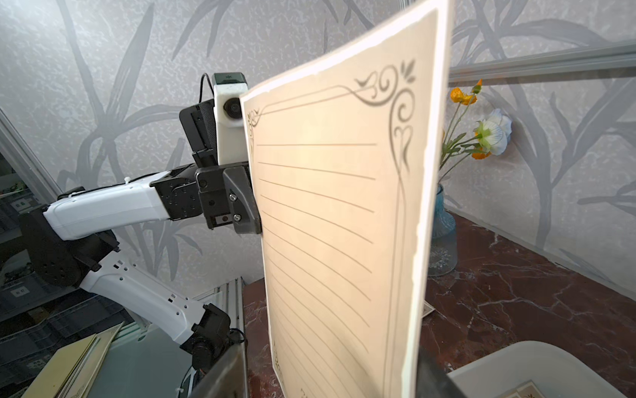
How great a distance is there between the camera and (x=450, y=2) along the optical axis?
0.055 metres

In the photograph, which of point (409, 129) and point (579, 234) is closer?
point (409, 129)

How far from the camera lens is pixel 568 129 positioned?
0.490 metres

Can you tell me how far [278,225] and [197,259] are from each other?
0.734 metres

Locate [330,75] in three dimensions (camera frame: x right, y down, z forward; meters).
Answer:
(0.005, -0.042, 0.095)

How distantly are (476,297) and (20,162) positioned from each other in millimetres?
1043

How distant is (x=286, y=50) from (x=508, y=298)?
761 millimetres

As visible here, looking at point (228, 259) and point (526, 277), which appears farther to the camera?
point (228, 259)

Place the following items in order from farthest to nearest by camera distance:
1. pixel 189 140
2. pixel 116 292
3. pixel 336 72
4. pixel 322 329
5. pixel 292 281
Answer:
pixel 116 292
pixel 189 140
pixel 292 281
pixel 322 329
pixel 336 72

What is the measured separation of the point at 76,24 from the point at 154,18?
0.502 feet

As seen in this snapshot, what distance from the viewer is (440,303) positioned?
0.547 metres

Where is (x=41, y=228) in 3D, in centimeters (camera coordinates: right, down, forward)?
(-38.0, 3.8, 36.2)

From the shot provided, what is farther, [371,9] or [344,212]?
[371,9]

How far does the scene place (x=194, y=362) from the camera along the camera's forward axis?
48.3cm

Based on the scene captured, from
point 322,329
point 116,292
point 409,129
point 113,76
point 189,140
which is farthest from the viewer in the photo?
point 113,76

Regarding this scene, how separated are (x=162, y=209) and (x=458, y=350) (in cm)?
54.0

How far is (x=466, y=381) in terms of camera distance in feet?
1.180

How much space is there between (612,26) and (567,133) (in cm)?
16.6

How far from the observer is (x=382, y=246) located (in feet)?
0.274

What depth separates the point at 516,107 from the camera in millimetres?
567

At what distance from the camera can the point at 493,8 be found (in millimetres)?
550

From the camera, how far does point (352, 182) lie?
0.305 feet

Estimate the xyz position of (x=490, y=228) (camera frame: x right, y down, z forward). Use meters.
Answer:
(0.485, 0.078, 0.702)
